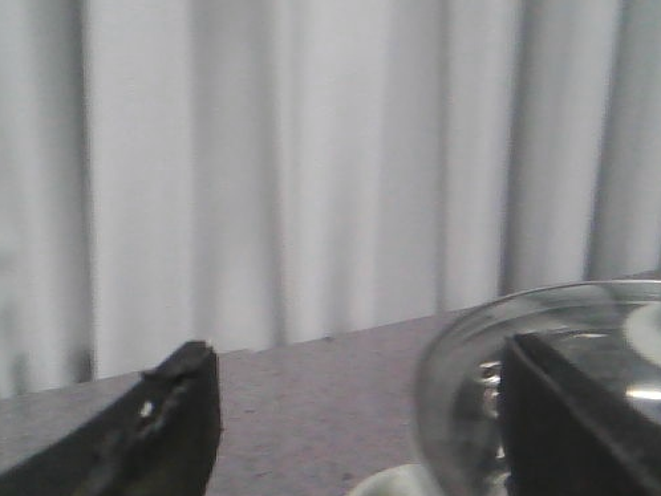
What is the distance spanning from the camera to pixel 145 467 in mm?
75

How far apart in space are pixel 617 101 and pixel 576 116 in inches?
2.72

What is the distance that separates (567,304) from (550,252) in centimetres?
37.5

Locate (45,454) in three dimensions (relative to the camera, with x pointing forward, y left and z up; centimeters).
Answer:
(7.6, 3.2, -2.3)

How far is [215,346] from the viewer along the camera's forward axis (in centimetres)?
62.0

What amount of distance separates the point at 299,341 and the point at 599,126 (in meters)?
0.38

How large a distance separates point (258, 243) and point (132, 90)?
0.569 feet

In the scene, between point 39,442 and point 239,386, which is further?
point 239,386

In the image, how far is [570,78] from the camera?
662 mm

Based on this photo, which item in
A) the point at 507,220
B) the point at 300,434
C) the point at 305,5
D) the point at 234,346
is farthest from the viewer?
the point at 507,220

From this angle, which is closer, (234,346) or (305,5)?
(305,5)

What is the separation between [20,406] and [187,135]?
251 millimetres

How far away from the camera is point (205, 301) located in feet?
1.97

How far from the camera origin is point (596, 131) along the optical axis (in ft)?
2.19

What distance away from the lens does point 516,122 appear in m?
0.66

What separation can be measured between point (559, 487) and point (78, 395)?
52.4cm

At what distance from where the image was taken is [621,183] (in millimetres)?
737

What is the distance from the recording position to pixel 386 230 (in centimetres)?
62.0

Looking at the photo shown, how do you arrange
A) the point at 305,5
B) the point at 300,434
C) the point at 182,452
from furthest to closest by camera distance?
the point at 305,5 > the point at 300,434 > the point at 182,452

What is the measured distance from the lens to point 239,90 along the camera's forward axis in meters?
0.56

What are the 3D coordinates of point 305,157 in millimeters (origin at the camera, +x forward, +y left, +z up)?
(589, 22, 82)

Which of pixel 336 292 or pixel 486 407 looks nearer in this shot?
pixel 486 407

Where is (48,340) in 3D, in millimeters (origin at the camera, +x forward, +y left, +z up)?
(573, 239, -78)
